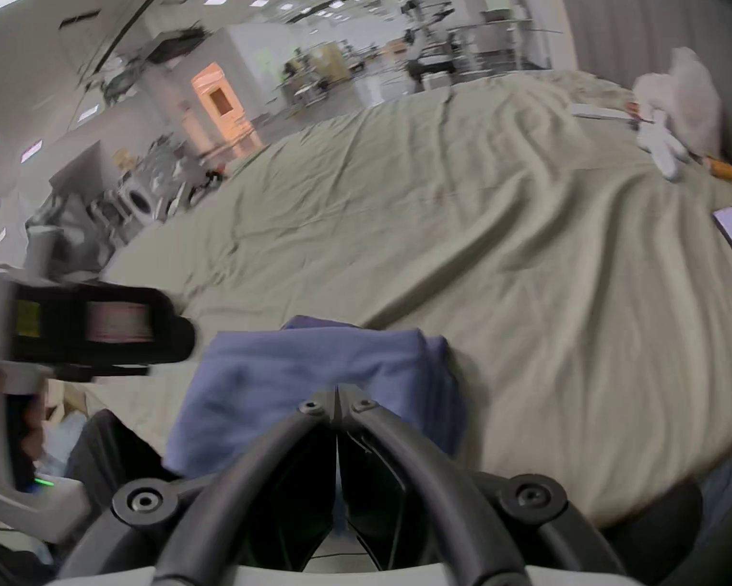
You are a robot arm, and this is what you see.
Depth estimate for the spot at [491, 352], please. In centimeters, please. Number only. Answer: 19.9
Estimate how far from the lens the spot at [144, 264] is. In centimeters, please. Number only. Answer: 63.2
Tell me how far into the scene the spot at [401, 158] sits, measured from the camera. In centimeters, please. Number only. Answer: 46.2
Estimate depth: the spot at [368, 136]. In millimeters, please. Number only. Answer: 612
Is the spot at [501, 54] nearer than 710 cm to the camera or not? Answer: Yep
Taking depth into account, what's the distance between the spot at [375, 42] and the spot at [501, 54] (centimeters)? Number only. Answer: 318.1
